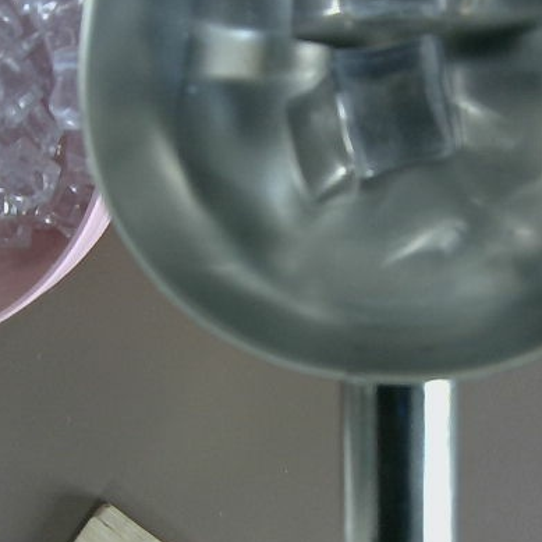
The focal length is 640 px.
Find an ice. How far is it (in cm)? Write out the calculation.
Position in the image: (392, 91)
Edge pixels: (385, 48), (404, 166)
Apparent size = √((404 - 385)² + (166 - 48)²) = 120 px
Physical size ≈ 2.1 cm
Distance = focal length × physical size / apparent size = 640 × 2.1 / 120 = 11.2 cm
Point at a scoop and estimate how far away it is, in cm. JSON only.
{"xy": [407, 167], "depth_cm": 11.3}
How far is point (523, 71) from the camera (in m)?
0.114
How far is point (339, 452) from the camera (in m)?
0.344
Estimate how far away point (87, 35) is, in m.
0.111
